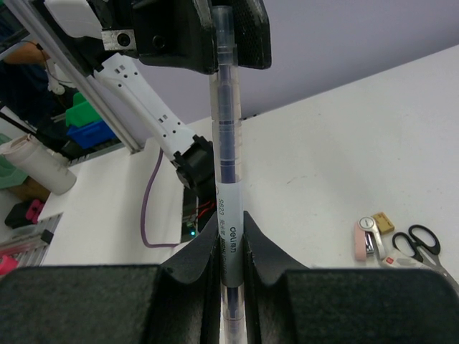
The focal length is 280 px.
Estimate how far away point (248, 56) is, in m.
0.077
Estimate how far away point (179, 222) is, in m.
0.612
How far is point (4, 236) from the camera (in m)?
2.102
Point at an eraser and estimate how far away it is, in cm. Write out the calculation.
Pixel: (386, 226)
Opposite edges: (378, 213), (388, 232)
Span in the image = √((388 - 378)² + (232 - 213)²) = 21 px
Real span ≈ 3.4 cm
Distance = focal length · real span / span in the image = 280 · 3.4 / 21 = 45.3 cm
